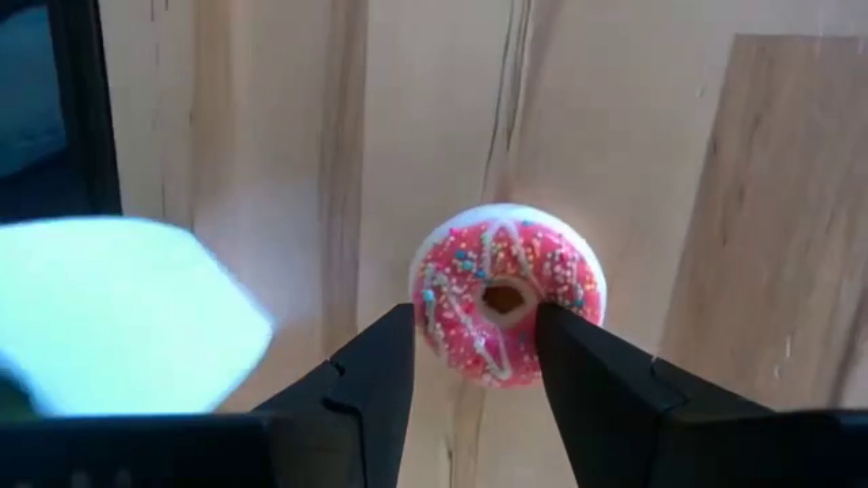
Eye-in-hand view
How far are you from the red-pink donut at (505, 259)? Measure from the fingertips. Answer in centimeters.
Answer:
Close to 1.7 cm.
